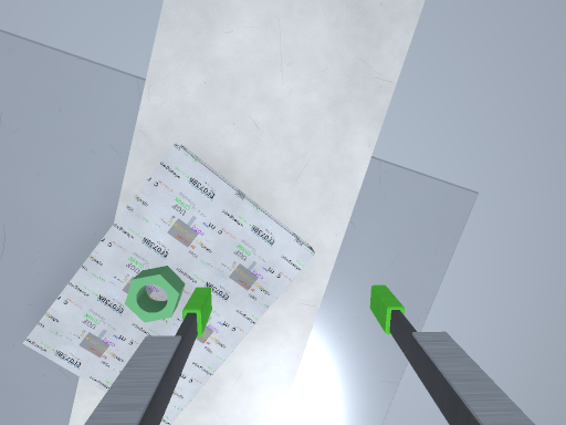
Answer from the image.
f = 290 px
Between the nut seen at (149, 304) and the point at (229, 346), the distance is 0.082 m.
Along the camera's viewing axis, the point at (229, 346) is 0.275 m out.
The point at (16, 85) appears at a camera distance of 0.243 m.
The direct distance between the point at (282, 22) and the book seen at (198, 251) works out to 0.209 m.
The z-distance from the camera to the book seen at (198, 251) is 0.257 m.
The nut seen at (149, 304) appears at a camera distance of 0.252 m.
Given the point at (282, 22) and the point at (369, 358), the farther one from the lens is the point at (369, 358).
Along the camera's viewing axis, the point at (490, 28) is 0.926 m out.
